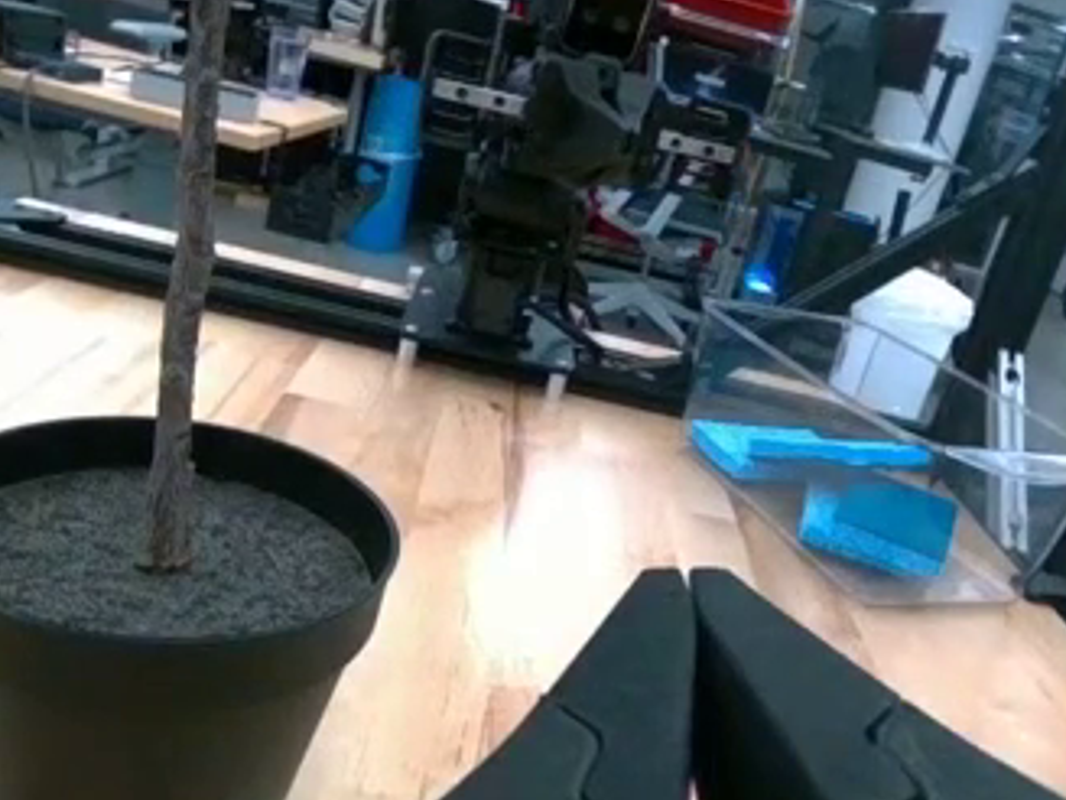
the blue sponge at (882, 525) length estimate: 3.3 inches
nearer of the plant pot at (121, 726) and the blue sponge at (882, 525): the plant pot
